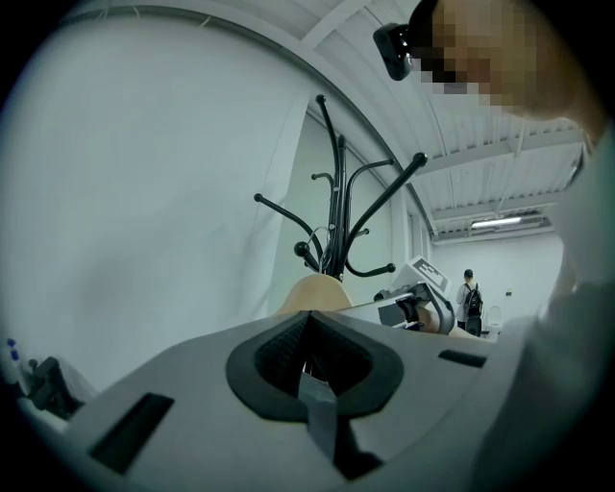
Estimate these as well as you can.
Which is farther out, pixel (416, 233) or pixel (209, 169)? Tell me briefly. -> Between pixel (209, 169) and pixel (416, 233), the one that lies farther from the camera is pixel (416, 233).
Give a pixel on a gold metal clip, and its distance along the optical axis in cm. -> I can't spot any gold metal clip.
